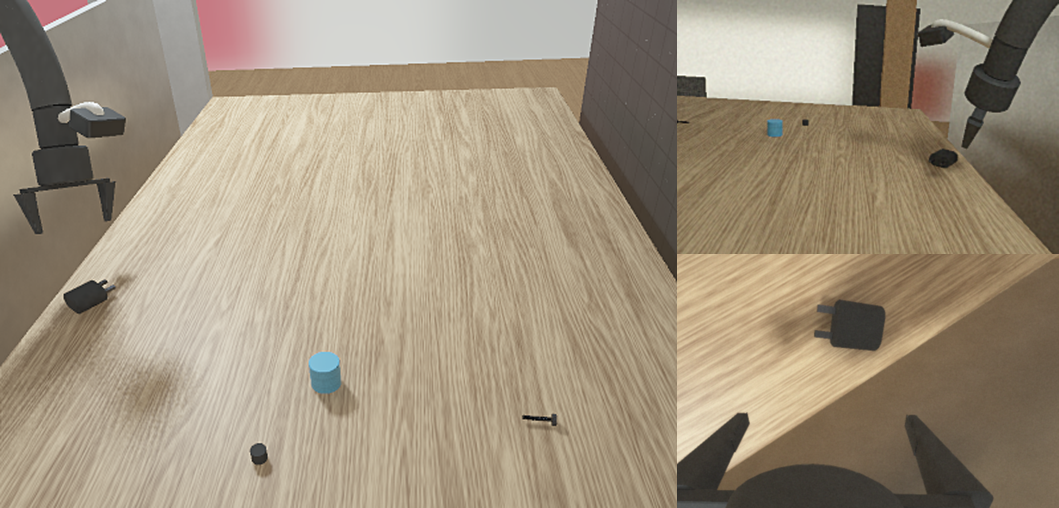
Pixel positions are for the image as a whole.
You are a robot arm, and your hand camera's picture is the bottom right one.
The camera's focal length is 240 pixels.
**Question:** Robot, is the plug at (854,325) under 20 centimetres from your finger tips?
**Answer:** Yep

